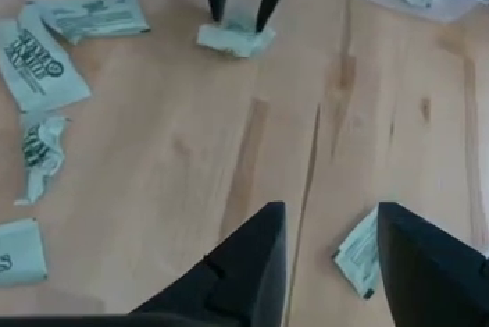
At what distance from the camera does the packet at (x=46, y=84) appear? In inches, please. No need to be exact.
Looks like 9 in.
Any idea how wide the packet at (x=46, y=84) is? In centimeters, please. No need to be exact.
Something like 3 cm.
